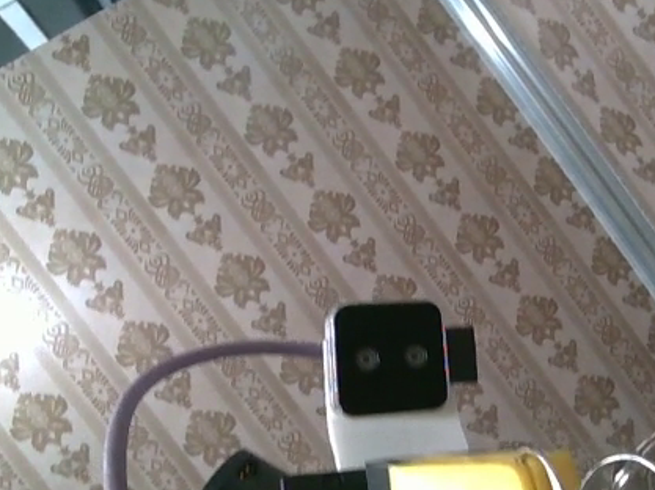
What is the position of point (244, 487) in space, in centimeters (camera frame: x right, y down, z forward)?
(-3.7, 10.7, 27.0)

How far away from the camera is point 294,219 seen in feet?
2.623

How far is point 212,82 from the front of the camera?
0.818 meters

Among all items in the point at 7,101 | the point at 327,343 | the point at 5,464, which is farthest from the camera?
the point at 7,101

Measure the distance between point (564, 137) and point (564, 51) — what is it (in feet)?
0.375

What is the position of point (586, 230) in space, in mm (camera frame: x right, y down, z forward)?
(359, -22, 821)

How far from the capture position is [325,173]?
0.812m

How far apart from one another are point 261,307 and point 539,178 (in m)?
0.414

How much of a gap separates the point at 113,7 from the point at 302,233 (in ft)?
1.200

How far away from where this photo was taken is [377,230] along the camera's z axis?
0.805m

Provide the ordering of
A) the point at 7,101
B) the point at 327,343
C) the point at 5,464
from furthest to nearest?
the point at 7,101 → the point at 5,464 → the point at 327,343

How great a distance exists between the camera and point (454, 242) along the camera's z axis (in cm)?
80.8

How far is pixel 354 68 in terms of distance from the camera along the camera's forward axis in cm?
83.6

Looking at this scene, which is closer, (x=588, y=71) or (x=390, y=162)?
(x=588, y=71)

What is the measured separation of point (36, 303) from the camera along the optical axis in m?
0.761

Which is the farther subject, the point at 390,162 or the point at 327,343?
the point at 390,162

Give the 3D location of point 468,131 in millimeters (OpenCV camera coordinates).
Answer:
(193, -155, 834)

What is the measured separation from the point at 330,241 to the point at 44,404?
39.0 centimetres

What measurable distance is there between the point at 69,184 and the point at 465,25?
0.552 metres

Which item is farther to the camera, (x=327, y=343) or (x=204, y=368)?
(x=204, y=368)

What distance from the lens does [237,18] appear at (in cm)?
83.3

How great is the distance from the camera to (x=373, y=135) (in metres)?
0.823

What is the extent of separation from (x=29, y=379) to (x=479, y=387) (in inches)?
21.62
